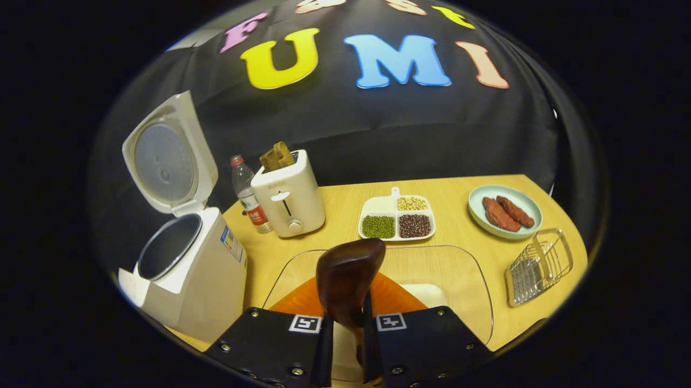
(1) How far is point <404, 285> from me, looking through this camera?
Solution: Around 200 mm.
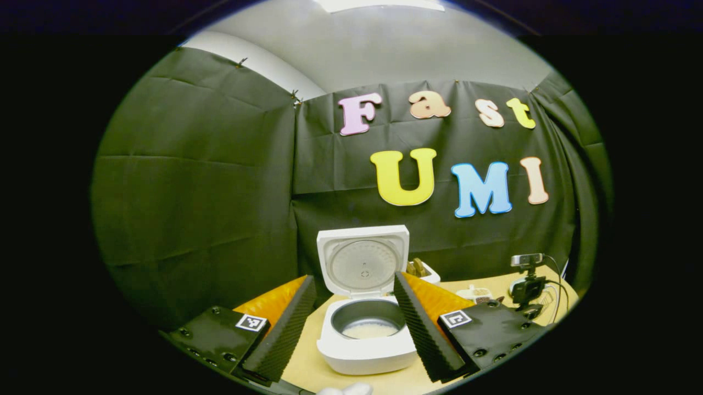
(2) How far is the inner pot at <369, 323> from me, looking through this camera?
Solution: Around 447 mm.
